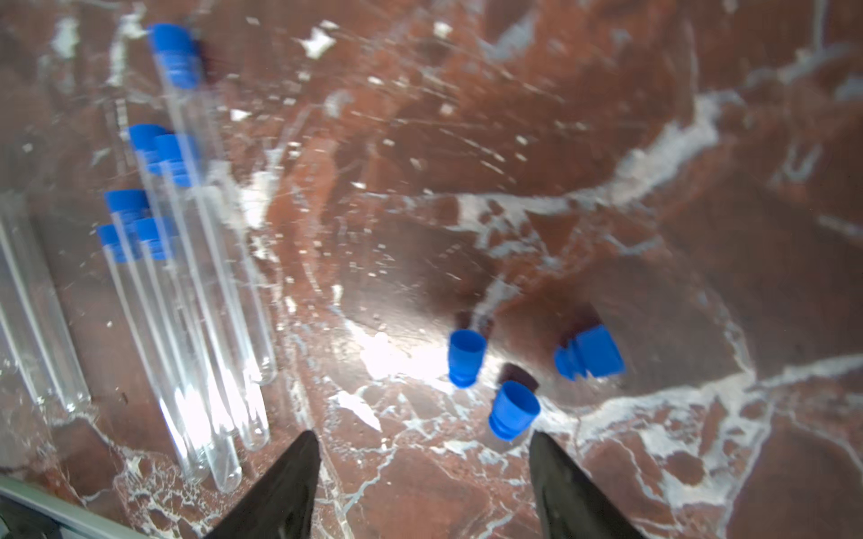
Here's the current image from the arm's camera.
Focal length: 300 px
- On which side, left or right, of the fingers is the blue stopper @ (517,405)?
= right
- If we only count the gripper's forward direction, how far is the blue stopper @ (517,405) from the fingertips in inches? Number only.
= 0.8
